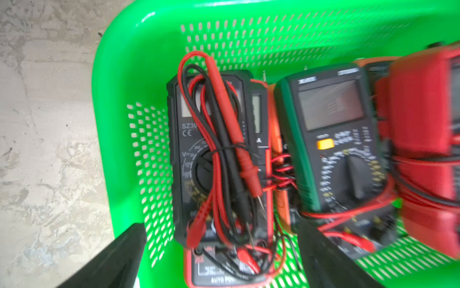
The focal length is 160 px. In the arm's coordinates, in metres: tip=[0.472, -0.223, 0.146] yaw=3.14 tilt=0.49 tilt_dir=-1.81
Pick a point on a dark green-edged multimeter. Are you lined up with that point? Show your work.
Dark green-edged multimeter: at (336, 139)
Spot straight below the gripper: (222, 230)
Gap right in the picture ≈ 0.105 m
Gap up in the picture ≈ 0.050 m
Picture right, in the arm's axes = (cos(yaw), sin(yaw)) = (cos(3.14), sin(3.14)) = (-1.000, 0.002)
Picture up, in the arm's axes = (-sin(yaw), cos(yaw)) = (-0.002, -1.000)
Move = gap right · picture right + gap up · picture up = 0.105 · (-1.000, 0.002) + 0.050 · (-0.002, -1.000) = (-0.105, -0.050) m
New position = tip + move = (0.472, -0.223) + (-0.105, -0.050) = (0.367, -0.273) m
Length of the move = √((-0.105)² + (-0.050)²) = 0.116 m
Lined up (within 0.02 m)? 0.116 ≥ 0.02, so no
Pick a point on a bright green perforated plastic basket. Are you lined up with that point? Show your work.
Bright green perforated plastic basket: at (111, 99)
Spot straight below the gripper: (222, 230)
Gap right in the picture ≈ -0.072 m
Gap up in the picture ≈ 0.076 m
Picture right, in the arm's axes = (cos(yaw), sin(yaw)) = (cos(3.14), sin(3.14)) = (-1.000, 0.002)
Picture up, in the arm's axes = (-sin(yaw), cos(yaw)) = (-0.002, -1.000)
Move = gap right · picture right + gap up · picture up = -0.072 · (-1.000, 0.002) + 0.076 · (-0.002, -1.000) = (0.072, -0.076) m
New position = tip + move = (0.472, -0.223) + (0.072, -0.076) = (0.544, -0.299) m
Length of the move = √(0.072² + (-0.076)²) = 0.105 m
Lined up (within 0.02 m)? 0.105 ≥ 0.02, so no
